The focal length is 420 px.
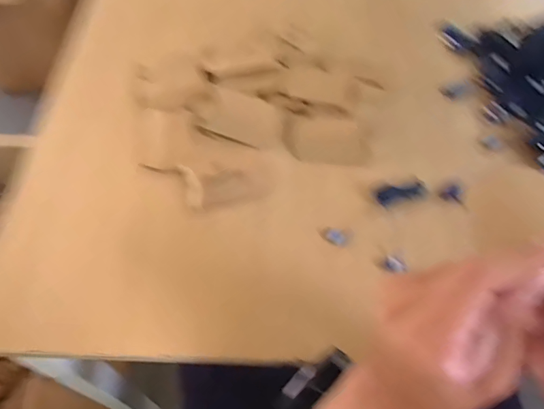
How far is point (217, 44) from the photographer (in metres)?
0.585

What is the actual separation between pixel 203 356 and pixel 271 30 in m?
0.442

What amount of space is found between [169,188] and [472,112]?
39.0 centimetres

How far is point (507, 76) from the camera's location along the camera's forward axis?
56.5 cm

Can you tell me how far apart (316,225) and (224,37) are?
31.6 cm

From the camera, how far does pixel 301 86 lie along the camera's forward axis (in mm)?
537

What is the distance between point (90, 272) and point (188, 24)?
39.2cm

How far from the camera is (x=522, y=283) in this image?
0.195m

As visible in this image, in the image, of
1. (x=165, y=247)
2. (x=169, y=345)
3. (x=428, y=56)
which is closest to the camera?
(x=169, y=345)

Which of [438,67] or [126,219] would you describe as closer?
[126,219]

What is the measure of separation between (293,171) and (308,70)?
0.542 feet

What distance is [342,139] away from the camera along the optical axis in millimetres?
503

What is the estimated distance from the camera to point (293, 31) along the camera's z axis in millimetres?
589

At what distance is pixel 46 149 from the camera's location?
0.479 m

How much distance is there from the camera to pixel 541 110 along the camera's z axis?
536 mm

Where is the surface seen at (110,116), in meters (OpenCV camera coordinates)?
(-0.198, -0.107, 0.513)

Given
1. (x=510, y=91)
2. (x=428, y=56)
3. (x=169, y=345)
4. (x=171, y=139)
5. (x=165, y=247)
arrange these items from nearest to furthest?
(x=169, y=345) < (x=165, y=247) < (x=171, y=139) < (x=510, y=91) < (x=428, y=56)

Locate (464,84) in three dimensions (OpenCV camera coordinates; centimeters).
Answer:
(25.3, -15.7, 56.8)

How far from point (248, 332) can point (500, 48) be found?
20.42 inches

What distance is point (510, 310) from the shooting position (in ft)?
0.651

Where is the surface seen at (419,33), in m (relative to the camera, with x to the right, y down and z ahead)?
(0.218, -0.252, 0.639)

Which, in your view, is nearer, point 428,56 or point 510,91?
point 510,91
